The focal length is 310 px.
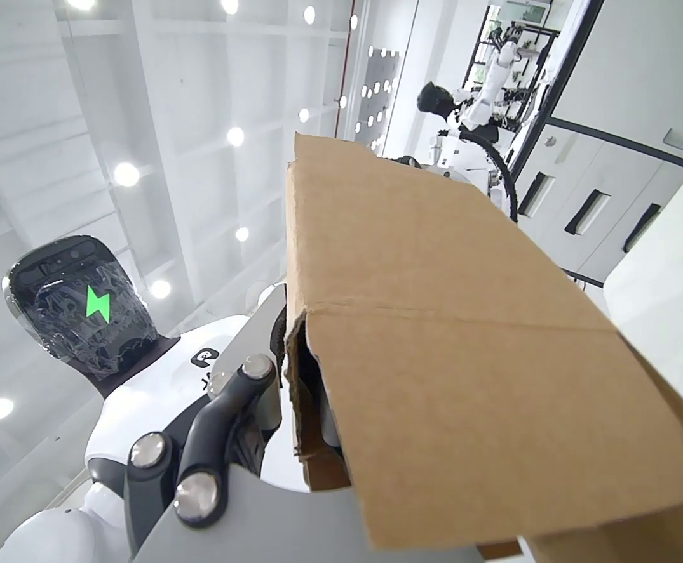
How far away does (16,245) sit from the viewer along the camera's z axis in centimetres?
263.9

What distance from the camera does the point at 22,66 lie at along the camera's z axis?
2234mm

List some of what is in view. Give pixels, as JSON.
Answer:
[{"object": "carton wall", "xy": [434, 323]}]

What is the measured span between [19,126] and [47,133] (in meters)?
0.22

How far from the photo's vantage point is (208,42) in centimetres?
361.3

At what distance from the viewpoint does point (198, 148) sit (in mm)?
3934

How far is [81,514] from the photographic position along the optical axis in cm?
28.1

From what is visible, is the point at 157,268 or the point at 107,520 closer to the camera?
the point at 107,520

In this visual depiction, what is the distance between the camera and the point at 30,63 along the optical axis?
228.0 cm

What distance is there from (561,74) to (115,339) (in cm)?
101.5

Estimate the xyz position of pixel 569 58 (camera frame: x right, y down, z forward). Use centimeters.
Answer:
(48.6, -47.5, 65.4)

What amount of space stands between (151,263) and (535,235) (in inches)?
171.40

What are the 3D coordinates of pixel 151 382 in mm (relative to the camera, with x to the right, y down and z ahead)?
(-243, 129, 360)

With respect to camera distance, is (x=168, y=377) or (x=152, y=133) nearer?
(x=168, y=377)

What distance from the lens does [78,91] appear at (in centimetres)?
268.7

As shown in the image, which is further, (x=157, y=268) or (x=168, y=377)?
(x=157, y=268)

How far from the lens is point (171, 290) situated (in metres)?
4.25

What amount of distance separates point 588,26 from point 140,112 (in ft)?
13.18
